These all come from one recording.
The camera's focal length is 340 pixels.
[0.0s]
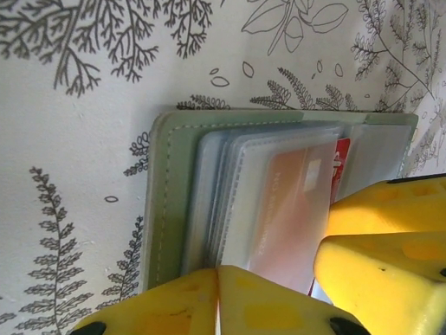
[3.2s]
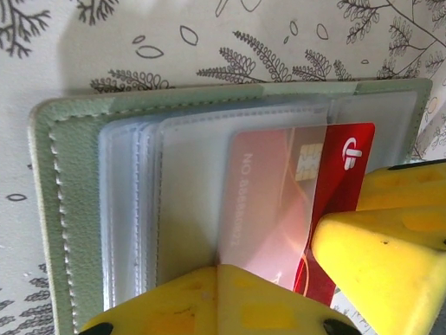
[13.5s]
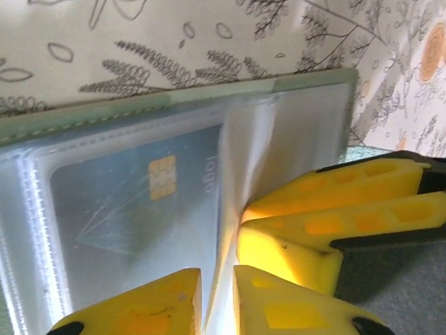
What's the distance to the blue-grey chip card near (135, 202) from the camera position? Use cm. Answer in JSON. {"result_cm": 8.3}
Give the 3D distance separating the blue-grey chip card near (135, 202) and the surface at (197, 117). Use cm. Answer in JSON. {"result_cm": 2.7}
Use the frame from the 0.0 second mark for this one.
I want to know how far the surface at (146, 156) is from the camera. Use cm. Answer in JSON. {"result_cm": 7.9}
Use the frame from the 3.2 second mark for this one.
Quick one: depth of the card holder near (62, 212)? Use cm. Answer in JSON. {"result_cm": 6.9}
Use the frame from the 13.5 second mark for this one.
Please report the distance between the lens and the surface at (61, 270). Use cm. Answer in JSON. {"result_cm": 7.4}
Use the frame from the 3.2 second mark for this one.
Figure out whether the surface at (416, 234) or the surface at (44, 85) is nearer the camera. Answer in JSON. {"result": "surface at (44, 85)"}
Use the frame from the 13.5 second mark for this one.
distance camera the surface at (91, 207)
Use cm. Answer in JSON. {"result_cm": 7.5}
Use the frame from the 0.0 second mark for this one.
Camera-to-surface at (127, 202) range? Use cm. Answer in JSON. {"result_cm": 7.9}
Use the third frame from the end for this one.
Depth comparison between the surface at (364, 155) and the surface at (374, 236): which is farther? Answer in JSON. {"result": "surface at (364, 155)"}
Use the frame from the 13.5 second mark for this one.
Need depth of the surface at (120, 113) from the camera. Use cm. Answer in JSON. {"result_cm": 8.1}
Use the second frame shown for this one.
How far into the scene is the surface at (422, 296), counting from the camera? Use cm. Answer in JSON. {"result_cm": 8.2}
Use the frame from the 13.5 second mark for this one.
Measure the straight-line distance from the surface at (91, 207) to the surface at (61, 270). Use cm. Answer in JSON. {"result_cm": 1.6}
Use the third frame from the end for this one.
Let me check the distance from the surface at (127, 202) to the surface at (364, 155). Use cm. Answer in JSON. {"result_cm": 10.9}
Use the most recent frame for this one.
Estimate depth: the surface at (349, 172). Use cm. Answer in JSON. {"result_cm": 12.9}
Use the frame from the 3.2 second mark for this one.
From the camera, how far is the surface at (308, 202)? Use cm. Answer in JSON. {"result_cm": 10.6}
